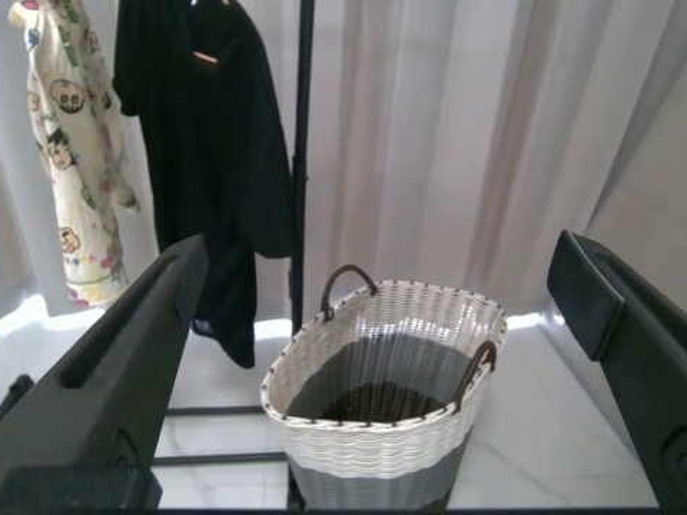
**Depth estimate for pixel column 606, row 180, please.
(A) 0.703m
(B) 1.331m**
(B) 1.331m

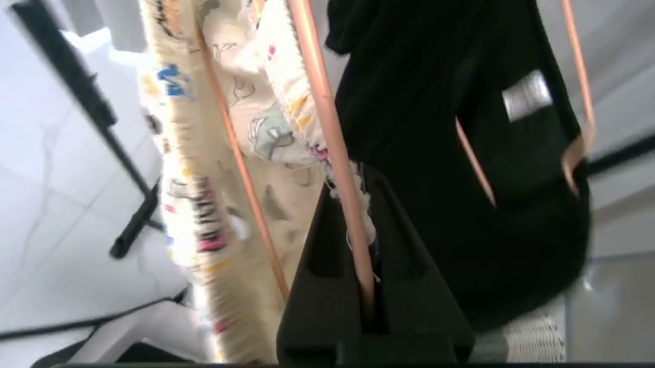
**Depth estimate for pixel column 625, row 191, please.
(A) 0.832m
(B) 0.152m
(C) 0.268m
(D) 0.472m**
(A) 0.832m

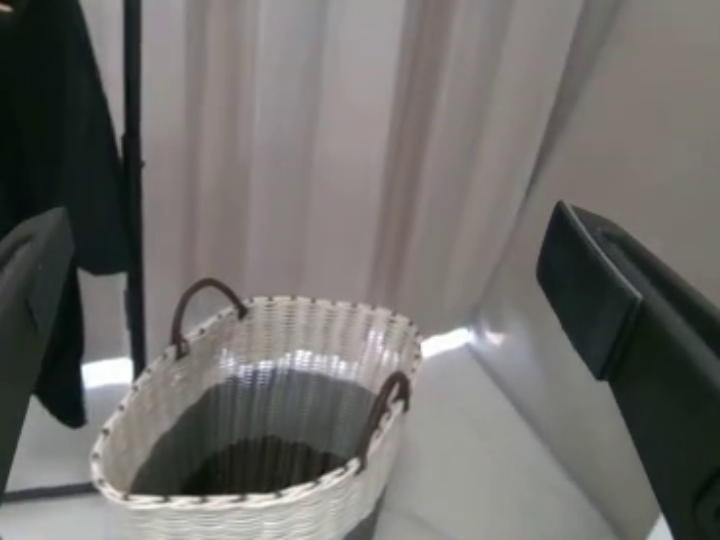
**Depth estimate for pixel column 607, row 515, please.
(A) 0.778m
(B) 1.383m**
(B) 1.383m

